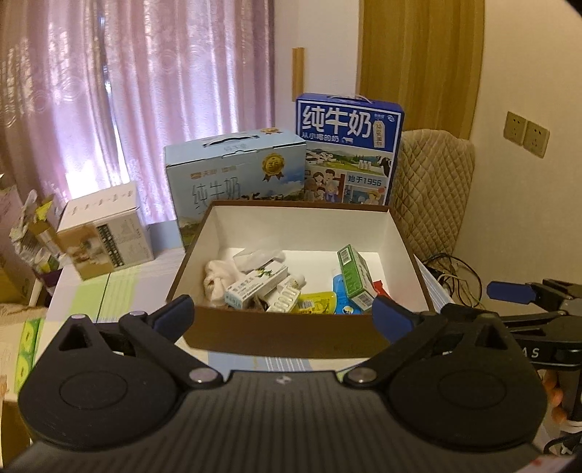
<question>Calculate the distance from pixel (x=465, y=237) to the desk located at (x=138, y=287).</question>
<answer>The direct distance between pixel (x=465, y=237) and the desk located at (x=138, y=287) works out to 110.6 centimeters.</answer>
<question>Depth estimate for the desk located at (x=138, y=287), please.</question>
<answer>From where the picture was taken, the desk located at (x=138, y=287) is about 47.7 centimeters away.</answer>
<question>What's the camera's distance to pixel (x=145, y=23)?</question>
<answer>The distance between the lens and pixel (x=145, y=23) is 89.1 centimeters.</answer>
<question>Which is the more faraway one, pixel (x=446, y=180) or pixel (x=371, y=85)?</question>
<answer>Of pixel (x=446, y=180) and pixel (x=371, y=85), the more distant from the viewpoint is pixel (x=446, y=180).</answer>
